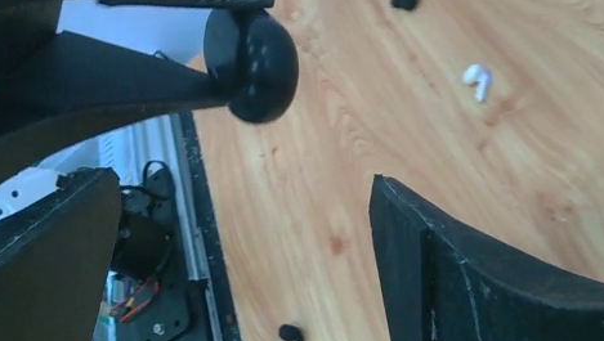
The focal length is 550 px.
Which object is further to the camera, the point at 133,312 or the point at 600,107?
the point at 133,312

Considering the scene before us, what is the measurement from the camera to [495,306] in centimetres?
7.3

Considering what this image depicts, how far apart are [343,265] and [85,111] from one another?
12.48 inches

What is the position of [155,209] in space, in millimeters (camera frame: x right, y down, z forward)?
(-166, 43, 621)

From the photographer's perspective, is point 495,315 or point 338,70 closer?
point 495,315

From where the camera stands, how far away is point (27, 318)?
93 mm

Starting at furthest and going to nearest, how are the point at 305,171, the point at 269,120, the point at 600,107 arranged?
the point at 305,171
the point at 600,107
the point at 269,120

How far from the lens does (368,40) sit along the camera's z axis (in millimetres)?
540

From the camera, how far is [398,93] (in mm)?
495

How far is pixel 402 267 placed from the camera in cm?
11.7

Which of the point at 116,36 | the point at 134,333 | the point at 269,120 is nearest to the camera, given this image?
the point at 269,120

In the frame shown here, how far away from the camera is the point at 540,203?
39.1cm

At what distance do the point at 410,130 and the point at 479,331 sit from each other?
404 millimetres

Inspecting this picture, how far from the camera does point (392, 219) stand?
0.12 meters

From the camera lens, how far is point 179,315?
1.748 feet

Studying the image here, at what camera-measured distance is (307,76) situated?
57.1 cm

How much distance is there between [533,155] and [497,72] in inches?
3.10

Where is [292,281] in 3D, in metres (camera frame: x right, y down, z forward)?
(-0.009, 0.093, 0.485)

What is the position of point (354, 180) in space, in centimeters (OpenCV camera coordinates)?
(4.5, 0.8, 48.6)

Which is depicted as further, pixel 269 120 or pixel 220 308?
pixel 220 308

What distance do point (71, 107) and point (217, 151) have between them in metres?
0.43

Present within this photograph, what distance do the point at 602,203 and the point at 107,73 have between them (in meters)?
0.32

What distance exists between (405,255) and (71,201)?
71 millimetres
